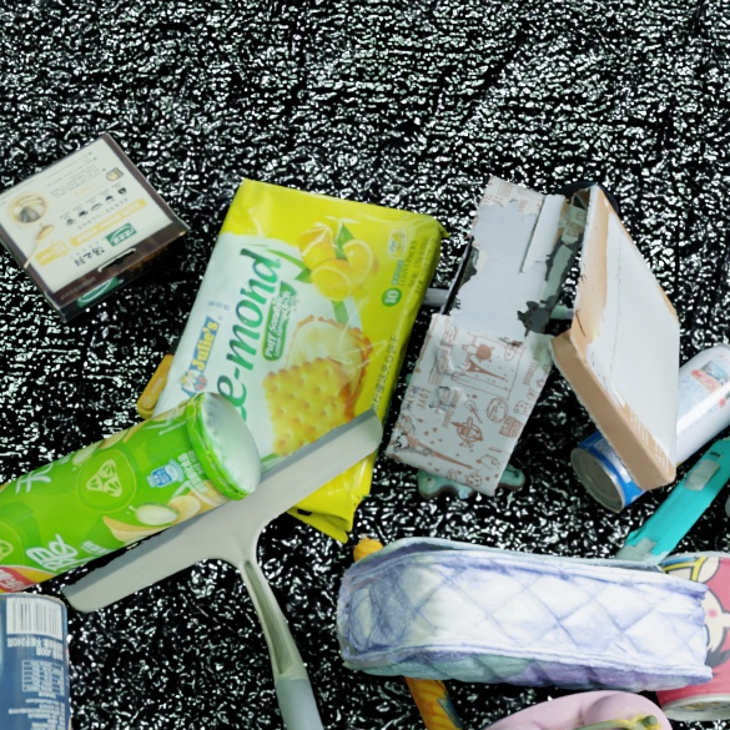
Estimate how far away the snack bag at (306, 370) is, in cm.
80.2
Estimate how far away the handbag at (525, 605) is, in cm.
65.4
